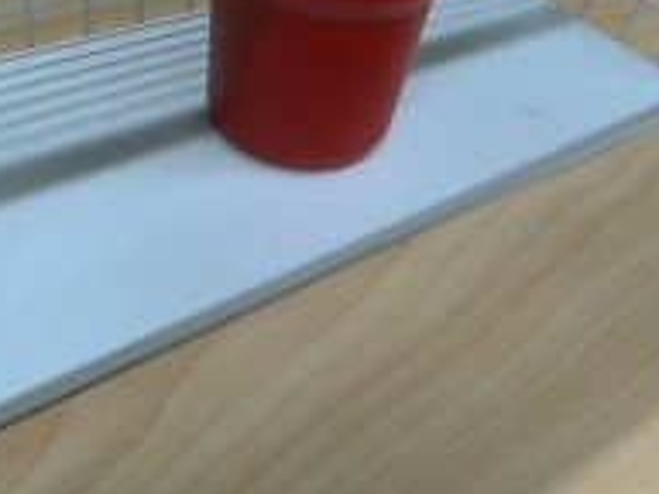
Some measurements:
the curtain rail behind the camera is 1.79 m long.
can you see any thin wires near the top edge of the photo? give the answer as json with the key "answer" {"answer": "yes"}
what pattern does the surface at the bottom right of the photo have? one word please woodgrain
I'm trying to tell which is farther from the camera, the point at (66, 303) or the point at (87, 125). the point at (87, 125)
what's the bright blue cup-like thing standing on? it's red, not blue, and it's on a flat whitish panel
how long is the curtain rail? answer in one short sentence the curtain rail is 1.79 m long.
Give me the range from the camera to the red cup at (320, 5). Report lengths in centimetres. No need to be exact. 22 cm
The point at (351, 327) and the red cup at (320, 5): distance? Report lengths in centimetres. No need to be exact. 10 cm
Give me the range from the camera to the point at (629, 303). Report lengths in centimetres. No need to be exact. 28 cm
